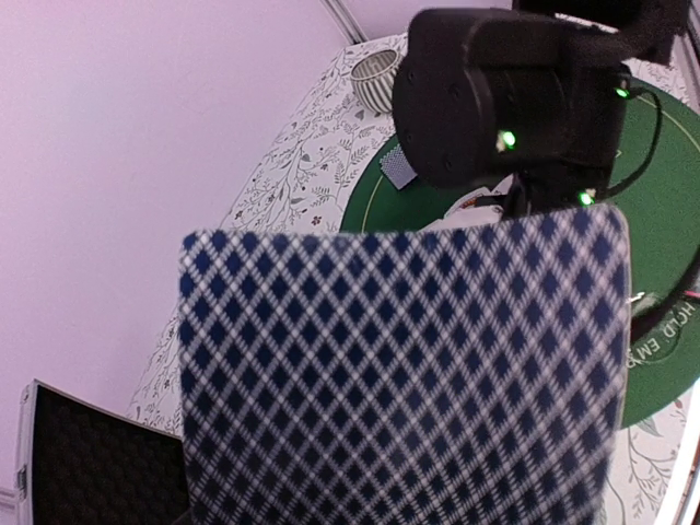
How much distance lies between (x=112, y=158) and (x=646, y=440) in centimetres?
72.2

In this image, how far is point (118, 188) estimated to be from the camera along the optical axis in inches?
19.84

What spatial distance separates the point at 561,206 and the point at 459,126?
85 mm

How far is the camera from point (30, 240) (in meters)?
0.406

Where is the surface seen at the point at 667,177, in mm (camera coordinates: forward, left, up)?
(274, -323, 81)

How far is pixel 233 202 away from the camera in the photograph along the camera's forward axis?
67.1 cm

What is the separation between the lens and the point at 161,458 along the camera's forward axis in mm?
349

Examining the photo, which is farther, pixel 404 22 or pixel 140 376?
pixel 404 22

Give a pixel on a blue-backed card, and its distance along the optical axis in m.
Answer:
(405,372), 0.050 m

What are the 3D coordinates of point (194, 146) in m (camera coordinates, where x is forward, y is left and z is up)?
(0.592, 0.266, 0.194)

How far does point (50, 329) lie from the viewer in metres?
0.441

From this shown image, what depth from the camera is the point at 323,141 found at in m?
0.615

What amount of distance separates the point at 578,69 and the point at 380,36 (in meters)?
0.823

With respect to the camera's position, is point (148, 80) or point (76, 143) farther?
point (148, 80)

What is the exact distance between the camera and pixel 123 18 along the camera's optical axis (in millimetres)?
439

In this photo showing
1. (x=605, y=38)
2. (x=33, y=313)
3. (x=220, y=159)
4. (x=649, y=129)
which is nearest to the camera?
(x=605, y=38)

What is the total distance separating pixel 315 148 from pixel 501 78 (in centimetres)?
53.1

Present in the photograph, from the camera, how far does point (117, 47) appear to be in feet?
1.472
